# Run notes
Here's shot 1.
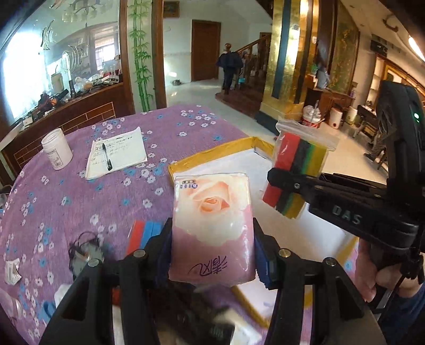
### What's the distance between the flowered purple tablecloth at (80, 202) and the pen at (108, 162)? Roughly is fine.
13 centimetres.

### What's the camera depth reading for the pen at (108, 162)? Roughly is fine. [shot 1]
36 centimetres.

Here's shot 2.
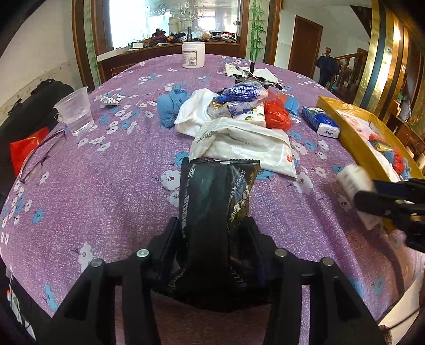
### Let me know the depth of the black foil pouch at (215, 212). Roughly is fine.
9 centimetres.

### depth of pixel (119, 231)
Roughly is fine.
12 centimetres.

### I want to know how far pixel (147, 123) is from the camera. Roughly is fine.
23 centimetres.

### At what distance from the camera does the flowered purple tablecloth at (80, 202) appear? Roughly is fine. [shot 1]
27 centimetres.

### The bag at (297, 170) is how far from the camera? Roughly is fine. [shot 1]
14 centimetres.

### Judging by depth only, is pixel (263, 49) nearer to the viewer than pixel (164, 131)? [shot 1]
No.

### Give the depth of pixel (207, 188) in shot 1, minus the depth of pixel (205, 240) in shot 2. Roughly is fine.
3 centimetres.

